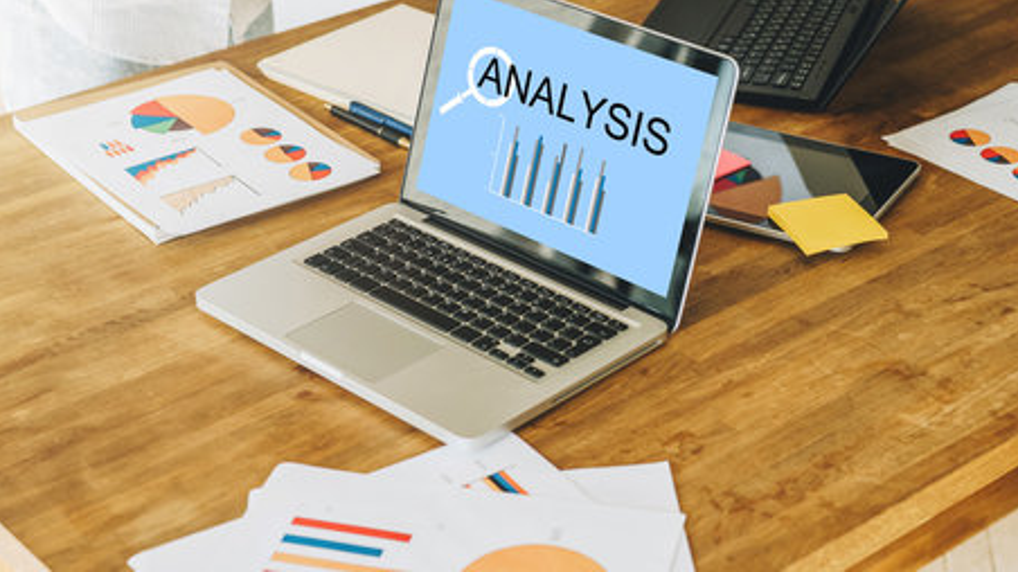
Now find how far the black laptop at [802, 16] is from the silver laptop at [510, 221]. [feet] Answer in a sentence.
Answer: The actual distance between the silver laptop at [510, 221] and the black laptop at [802, 16] is close to 1.7 ft.
Now find how far the yellow sticky note at [827, 224] is from the laptop keyboard at [467, 298]. [feet] Answer in a sentence.
Answer: The actual distance between the laptop keyboard at [467, 298] and the yellow sticky note at [827, 224] is close to 1.0 ft.
Now find how far the printed chart paper at [197, 154] is from the digital tablet at [800, 176]. [feet] Answer in a sentence.
Answer: The actual distance between the digital tablet at [800, 176] and the printed chart paper at [197, 154] is close to 1.7 ft.
Now find how far the spot at pixel [61, 291] is from the spot at pixel [73, 199]. [feet] Answer in a sentence.
Answer: The actual distance between the spot at pixel [73, 199] and the spot at pixel [61, 291] is close to 0.5 ft.
Now find how far the spot at pixel [816, 201] is from the spot at pixel [356, 458]. [feet] Answer in a sentence.
Answer: The actual distance between the spot at pixel [356, 458] and the spot at pixel [816, 201] is close to 1.5 ft.
